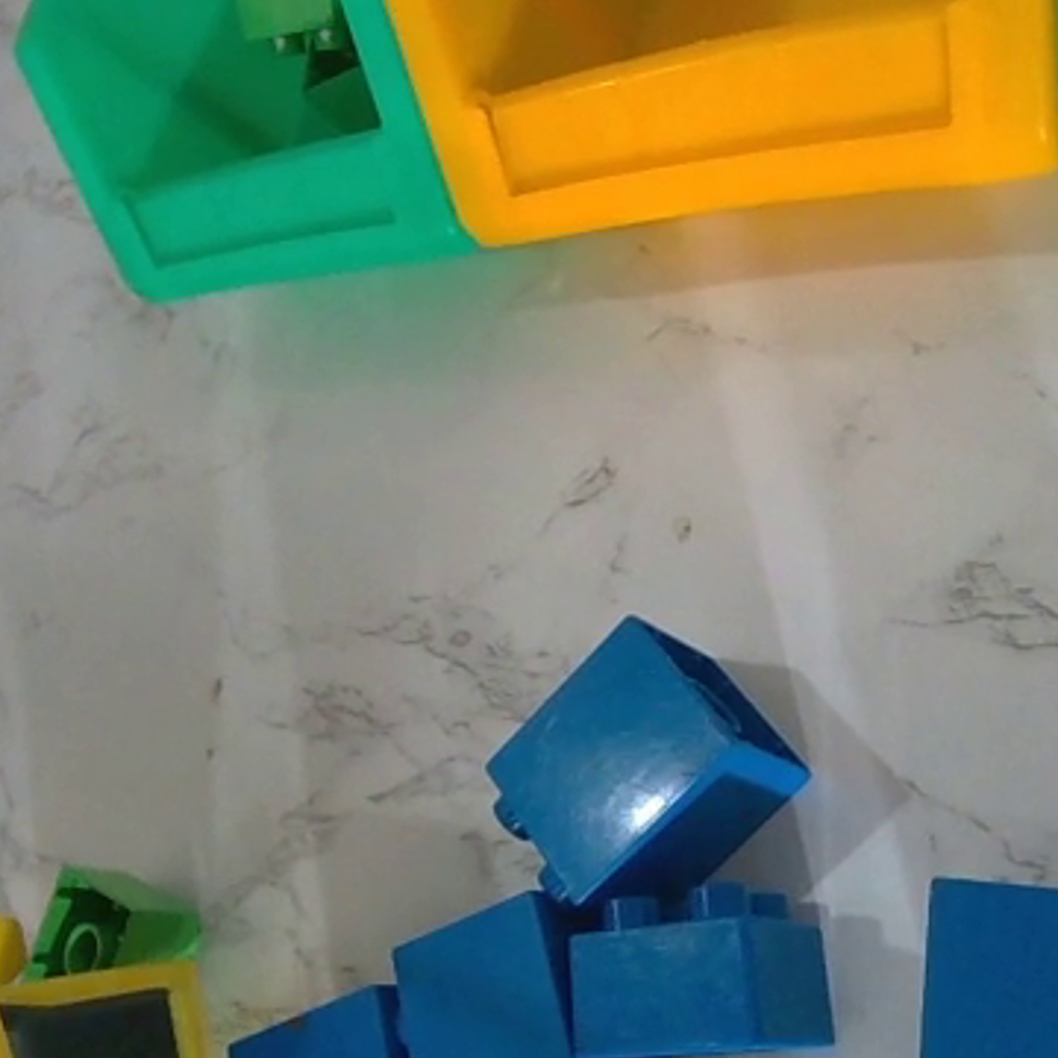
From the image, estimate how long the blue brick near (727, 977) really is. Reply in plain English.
About 4.2 cm, I think.
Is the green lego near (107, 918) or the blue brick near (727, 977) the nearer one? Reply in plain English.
The blue brick is nearer the lens.
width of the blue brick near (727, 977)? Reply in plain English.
The blue brick near (727, 977): about 2.5 cm.
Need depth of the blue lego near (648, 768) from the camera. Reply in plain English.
I'd estimate 18.7 cm.
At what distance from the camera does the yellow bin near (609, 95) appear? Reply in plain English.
Around 21.3 cm.
